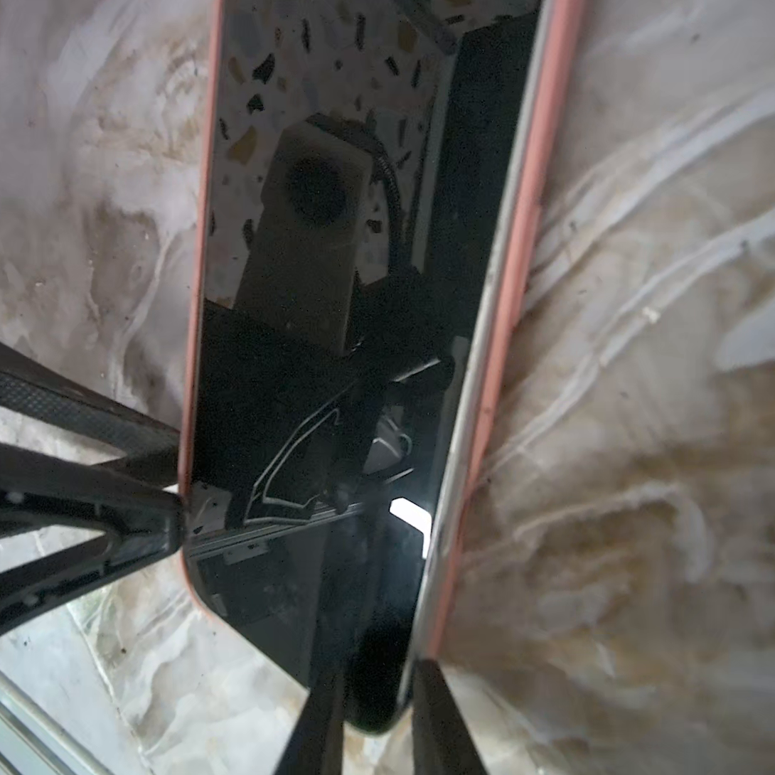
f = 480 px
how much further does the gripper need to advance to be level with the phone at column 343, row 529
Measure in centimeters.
2.1
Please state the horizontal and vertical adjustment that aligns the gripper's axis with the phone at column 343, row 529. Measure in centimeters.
left by 0.7; up by 2.0
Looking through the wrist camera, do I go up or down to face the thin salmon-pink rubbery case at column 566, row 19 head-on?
up
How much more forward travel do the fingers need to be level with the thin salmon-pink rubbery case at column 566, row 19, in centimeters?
3.2
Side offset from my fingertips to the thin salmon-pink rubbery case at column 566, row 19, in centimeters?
right by 3.1
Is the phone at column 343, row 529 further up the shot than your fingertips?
yes
